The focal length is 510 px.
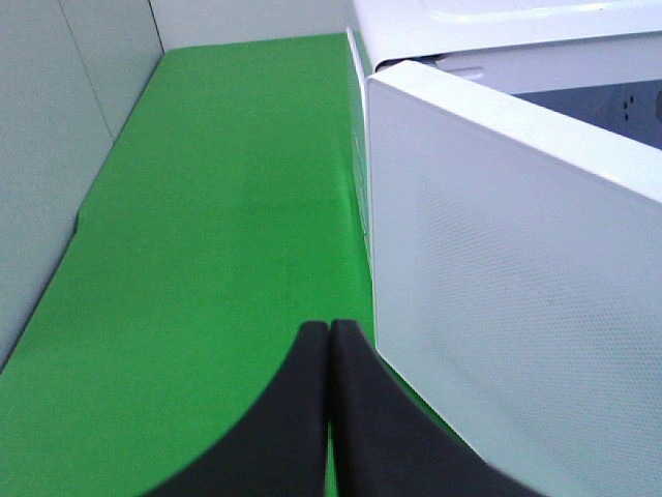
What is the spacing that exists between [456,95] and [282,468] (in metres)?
0.194

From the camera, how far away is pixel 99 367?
0.449 metres

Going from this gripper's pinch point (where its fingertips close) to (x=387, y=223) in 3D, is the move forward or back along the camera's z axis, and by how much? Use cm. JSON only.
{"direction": "forward", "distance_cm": 17.2}

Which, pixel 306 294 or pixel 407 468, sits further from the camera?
pixel 306 294

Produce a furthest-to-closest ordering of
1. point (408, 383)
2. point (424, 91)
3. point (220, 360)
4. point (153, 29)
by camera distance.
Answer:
point (153, 29)
point (220, 360)
point (408, 383)
point (424, 91)

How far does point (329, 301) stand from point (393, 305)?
154 mm

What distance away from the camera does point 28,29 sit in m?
0.542

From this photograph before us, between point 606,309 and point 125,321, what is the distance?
0.421m

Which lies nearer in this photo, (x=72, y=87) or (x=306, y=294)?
(x=306, y=294)

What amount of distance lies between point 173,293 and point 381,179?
305mm

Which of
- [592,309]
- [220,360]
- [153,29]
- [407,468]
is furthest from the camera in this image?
[153,29]

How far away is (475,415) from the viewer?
0.997 ft

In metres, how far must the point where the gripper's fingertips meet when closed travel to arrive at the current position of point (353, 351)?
0.022

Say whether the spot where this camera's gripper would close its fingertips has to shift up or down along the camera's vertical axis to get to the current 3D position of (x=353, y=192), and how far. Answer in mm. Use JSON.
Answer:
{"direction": "up", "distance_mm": 72}

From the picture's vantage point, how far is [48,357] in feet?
1.517

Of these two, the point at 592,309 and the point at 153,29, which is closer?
the point at 592,309

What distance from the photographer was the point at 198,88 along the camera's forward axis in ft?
2.821

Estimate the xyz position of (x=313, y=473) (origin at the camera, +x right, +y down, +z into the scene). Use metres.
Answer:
(-0.002, 0.030, 0.063)

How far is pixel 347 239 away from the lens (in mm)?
541

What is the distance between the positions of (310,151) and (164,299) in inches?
11.08

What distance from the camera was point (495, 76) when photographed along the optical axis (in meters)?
0.266

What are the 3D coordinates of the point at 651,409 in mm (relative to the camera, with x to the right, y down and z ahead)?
(120, 68, 192)

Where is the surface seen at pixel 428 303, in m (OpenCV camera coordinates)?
(0.057, 0.045, 0.292)

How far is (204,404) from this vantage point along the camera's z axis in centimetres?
41.1

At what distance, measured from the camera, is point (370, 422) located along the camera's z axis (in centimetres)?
7.6

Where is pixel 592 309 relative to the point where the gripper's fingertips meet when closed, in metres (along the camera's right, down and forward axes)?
(0.101, 0.000, 0.077)
